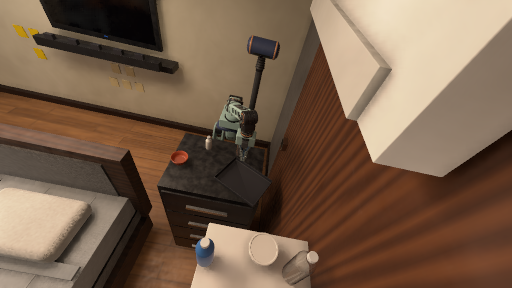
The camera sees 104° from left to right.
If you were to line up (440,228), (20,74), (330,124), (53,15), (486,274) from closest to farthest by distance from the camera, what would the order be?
1. (486,274)
2. (440,228)
3. (330,124)
4. (53,15)
5. (20,74)

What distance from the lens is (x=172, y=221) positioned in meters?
1.465

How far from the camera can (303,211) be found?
900 millimetres

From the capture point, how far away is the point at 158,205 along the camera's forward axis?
6.951 feet

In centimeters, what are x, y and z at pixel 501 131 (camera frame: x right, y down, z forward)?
(28.8, -1.5, 23.4)

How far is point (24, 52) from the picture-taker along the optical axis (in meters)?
2.402

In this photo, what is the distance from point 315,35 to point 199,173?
1333mm

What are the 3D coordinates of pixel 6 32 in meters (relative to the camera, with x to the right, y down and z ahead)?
(-2.808, -1.255, 2.252)

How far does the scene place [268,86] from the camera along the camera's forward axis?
234.1cm

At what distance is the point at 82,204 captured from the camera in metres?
1.298

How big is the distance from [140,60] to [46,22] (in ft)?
3.801

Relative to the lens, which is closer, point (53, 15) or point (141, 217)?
point (141, 217)

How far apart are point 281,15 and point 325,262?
1960mm

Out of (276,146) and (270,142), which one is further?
(270,142)

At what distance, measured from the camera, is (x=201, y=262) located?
2.036 feet

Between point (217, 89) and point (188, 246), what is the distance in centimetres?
172.7

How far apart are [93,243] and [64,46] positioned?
1974 mm

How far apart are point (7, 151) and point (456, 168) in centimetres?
205.4

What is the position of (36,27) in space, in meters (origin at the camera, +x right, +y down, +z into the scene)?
(-2.383, -1.265, 2.172)

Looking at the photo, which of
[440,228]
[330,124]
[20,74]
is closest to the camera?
[440,228]

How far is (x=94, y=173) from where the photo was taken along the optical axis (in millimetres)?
1296

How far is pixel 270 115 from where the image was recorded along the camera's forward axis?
2.629 meters

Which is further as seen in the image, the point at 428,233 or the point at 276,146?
the point at 276,146
